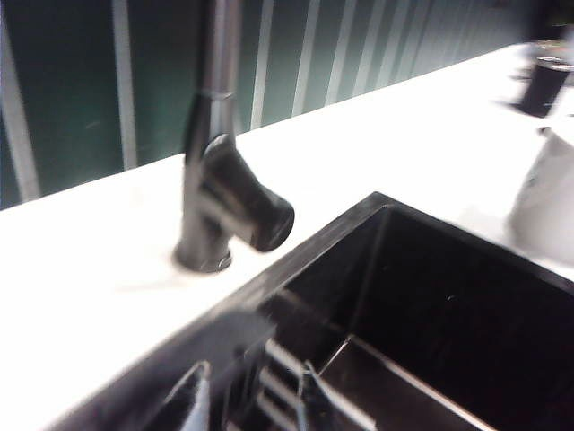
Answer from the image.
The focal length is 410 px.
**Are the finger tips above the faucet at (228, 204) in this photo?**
no

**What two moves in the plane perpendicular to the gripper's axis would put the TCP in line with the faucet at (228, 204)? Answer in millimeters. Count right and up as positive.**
[-30, -28]

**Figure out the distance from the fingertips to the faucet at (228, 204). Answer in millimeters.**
148

